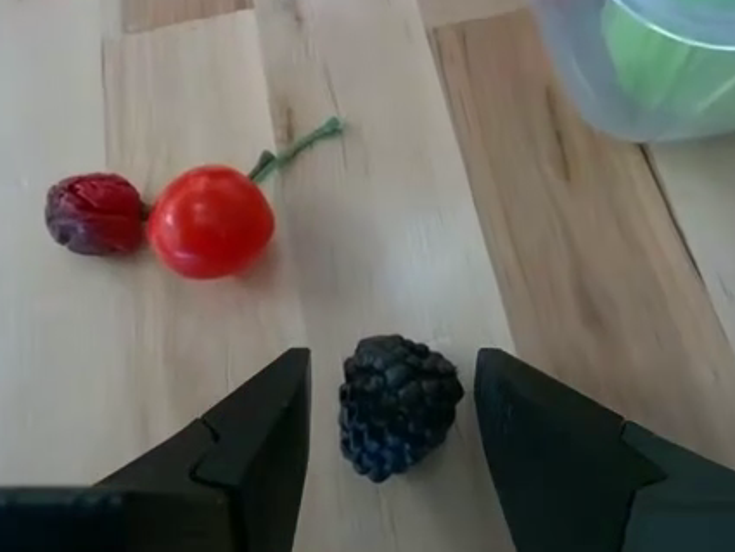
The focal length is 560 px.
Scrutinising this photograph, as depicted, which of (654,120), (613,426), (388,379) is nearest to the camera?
(613,426)

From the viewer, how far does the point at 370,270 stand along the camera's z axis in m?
0.129

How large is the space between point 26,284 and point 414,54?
113 millimetres

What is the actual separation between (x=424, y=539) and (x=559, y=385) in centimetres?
4.5

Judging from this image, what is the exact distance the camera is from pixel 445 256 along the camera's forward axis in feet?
0.424

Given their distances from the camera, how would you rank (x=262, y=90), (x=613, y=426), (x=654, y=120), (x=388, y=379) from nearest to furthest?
1. (x=613, y=426)
2. (x=388, y=379)
3. (x=654, y=120)
4. (x=262, y=90)

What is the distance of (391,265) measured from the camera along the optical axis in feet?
0.423

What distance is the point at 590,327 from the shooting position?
12.0 centimetres

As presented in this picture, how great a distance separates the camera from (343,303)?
127 mm

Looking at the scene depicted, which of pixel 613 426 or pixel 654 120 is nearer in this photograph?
pixel 613 426

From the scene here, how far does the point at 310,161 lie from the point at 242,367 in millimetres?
52

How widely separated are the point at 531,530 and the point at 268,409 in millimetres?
43

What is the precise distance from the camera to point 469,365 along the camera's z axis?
119 mm

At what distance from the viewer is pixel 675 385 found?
11.6cm

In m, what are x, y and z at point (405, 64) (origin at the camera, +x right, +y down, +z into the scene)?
(0.010, -0.055, 0.146)

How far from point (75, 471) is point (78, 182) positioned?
0.063 metres

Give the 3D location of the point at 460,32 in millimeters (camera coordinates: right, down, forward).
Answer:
(25, -65, 149)

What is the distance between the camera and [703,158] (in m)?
0.131

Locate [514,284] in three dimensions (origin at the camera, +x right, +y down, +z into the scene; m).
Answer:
(0.032, 0.002, 0.125)

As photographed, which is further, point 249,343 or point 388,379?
point 249,343

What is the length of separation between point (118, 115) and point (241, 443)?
0.372 feet

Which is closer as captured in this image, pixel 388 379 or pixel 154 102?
pixel 388 379

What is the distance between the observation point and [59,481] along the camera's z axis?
0.118m
